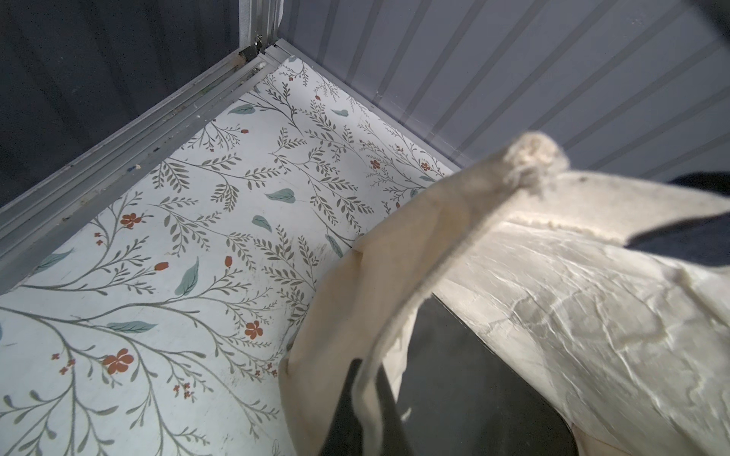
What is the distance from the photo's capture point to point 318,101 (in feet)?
1.234

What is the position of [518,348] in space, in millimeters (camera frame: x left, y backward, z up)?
(-162, -270, -120)

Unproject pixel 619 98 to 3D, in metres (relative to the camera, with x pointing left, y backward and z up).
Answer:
(-0.326, -0.327, 0.154)

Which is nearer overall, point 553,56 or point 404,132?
point 553,56

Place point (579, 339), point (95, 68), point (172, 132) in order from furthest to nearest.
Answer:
point (172, 132) → point (95, 68) → point (579, 339)

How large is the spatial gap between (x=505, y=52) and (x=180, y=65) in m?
0.424

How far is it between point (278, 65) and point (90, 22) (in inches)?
8.05

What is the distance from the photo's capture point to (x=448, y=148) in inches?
18.10

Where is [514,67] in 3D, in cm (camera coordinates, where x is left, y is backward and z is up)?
(-20.1, -34.4, 20.1)

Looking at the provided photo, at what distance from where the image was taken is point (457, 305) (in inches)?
10.97

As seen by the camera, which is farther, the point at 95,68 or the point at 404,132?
the point at 404,132

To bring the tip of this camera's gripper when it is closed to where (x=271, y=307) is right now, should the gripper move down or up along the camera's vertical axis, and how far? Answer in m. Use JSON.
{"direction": "down", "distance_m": 0.020}

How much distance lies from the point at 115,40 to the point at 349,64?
0.293m

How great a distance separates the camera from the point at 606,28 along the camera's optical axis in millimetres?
287

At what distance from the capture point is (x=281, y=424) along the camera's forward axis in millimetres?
210

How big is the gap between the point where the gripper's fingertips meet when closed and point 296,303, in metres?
0.172

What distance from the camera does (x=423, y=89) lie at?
0.408 meters

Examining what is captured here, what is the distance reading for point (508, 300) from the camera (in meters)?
0.239

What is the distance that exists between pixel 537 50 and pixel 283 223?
0.372 metres

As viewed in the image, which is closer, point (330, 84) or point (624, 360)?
point (624, 360)

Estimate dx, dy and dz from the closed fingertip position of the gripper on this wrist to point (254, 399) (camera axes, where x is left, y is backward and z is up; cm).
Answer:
(9.1, -11.4, -8.2)

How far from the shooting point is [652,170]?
1.219 ft

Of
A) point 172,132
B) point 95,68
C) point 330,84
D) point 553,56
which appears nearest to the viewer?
point 95,68

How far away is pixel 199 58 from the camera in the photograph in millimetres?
353

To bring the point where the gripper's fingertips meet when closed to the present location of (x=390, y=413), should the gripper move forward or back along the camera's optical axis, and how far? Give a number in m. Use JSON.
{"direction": "back", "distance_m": 0.027}

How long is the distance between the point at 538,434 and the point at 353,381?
0.304 metres

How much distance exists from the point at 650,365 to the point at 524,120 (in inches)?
12.66
